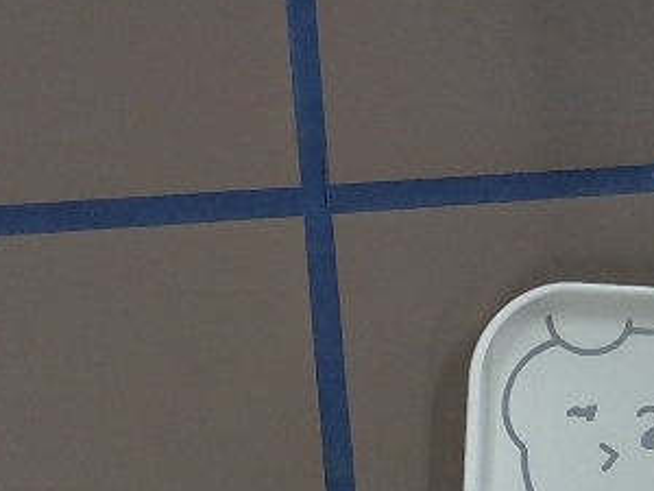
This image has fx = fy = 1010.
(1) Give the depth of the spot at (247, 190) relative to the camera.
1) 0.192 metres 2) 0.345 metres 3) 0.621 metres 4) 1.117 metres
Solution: 2)
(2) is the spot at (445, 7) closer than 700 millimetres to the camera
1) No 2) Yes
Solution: 2)
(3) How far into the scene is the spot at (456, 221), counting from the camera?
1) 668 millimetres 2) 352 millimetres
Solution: 2)
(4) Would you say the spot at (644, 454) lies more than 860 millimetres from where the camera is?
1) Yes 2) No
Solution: 2)
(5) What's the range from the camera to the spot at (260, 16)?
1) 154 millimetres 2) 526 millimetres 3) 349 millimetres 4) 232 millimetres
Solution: 3)
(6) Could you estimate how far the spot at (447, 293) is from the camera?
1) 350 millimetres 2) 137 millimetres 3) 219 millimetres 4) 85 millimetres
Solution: 1)
